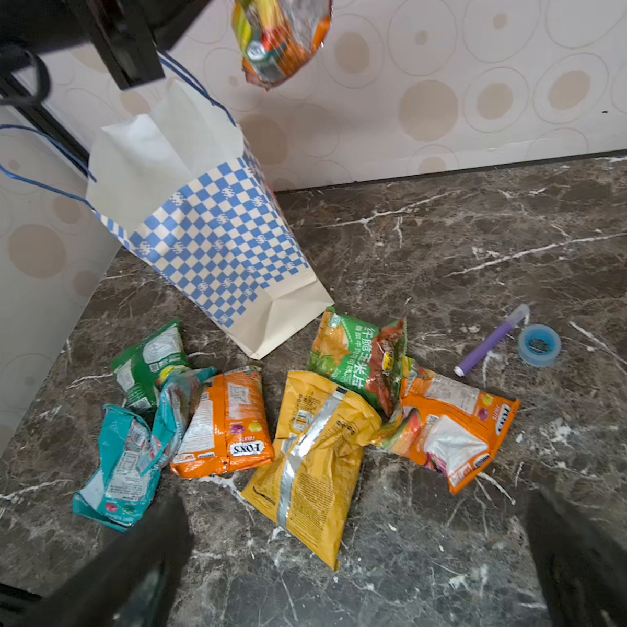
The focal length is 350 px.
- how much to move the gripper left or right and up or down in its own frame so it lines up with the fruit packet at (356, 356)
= left: 0.7 centimetres and down: 18.0 centimetres
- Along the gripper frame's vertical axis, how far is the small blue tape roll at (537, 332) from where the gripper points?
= down: 14.3 centimetres
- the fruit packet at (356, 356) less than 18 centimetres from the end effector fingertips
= no
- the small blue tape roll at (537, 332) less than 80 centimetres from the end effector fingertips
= yes
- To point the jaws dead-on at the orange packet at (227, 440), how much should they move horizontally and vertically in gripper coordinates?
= left: 17.7 centimetres and down: 26.2 centimetres
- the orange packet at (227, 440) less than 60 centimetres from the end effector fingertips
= yes
